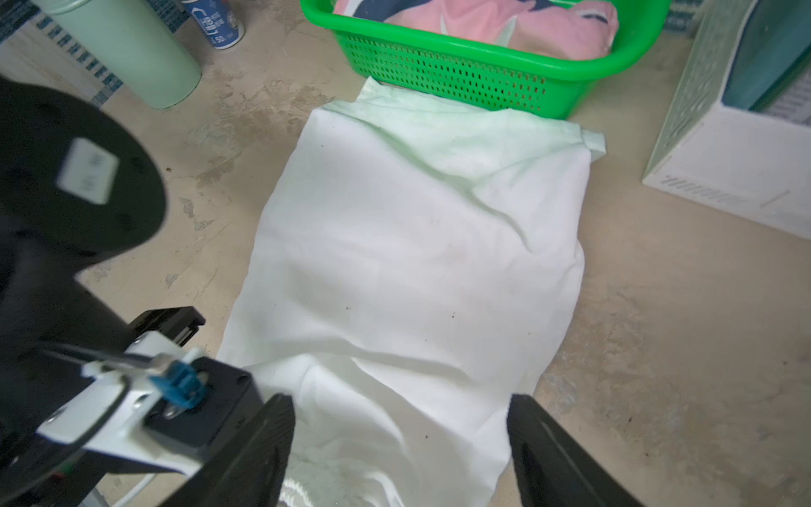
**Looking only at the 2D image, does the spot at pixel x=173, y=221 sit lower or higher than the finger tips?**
higher

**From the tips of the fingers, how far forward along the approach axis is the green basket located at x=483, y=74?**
about 28.2 centimeters

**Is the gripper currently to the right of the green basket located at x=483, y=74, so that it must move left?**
nope

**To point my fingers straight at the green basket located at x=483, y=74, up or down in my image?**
up

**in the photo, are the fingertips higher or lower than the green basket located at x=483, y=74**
lower

